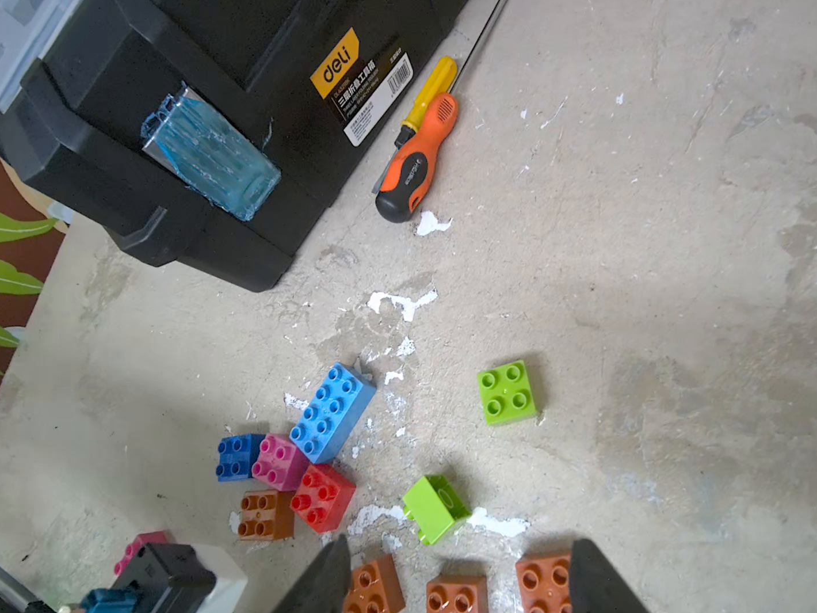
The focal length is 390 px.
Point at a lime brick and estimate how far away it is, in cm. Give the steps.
Location: (505, 382)
Endpoints: (481, 400), (530, 387)
Size in the image = √((530 − 481)² + (400 − 387)²) = 51 px
Physical size ≈ 3.1 cm
Depth = focal length × physical size ÷ size in the image = 390 × 3.1 ÷ 51 = 23.7 cm
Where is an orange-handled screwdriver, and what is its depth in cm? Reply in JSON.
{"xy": [409, 174], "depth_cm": 30.0}
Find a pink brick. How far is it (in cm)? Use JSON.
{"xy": [282, 464], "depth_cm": 28.6}
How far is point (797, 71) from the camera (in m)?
0.25
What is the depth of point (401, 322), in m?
0.30
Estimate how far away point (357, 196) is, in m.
0.35
